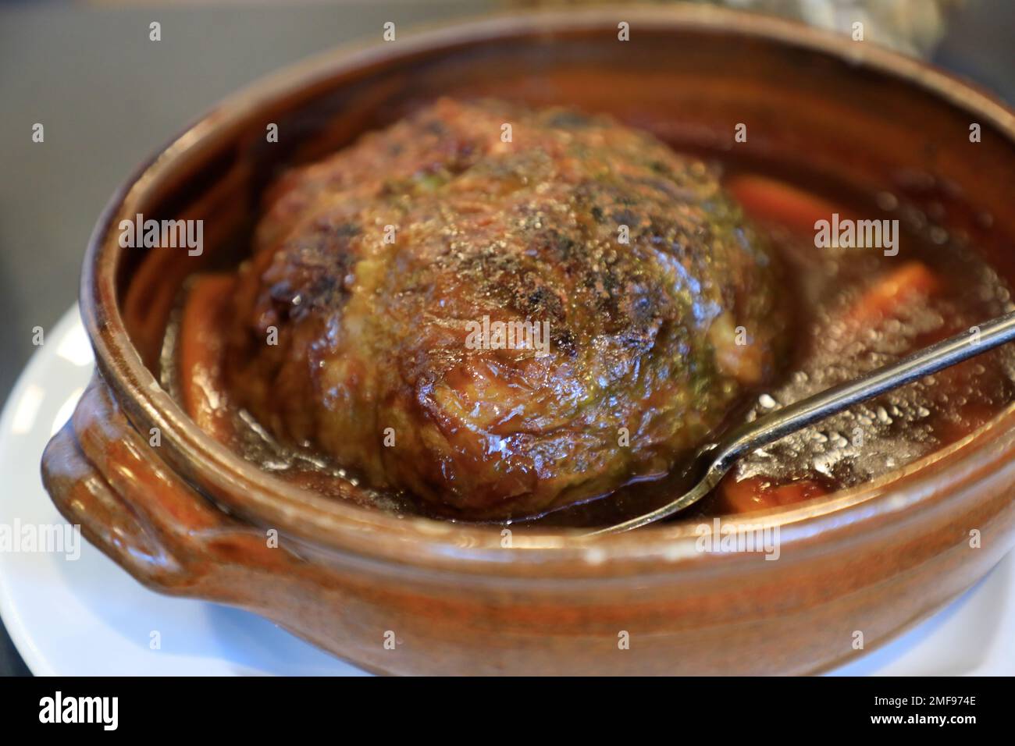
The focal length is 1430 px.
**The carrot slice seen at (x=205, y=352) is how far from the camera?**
0.320m.

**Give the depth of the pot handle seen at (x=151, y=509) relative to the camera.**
0.252m.

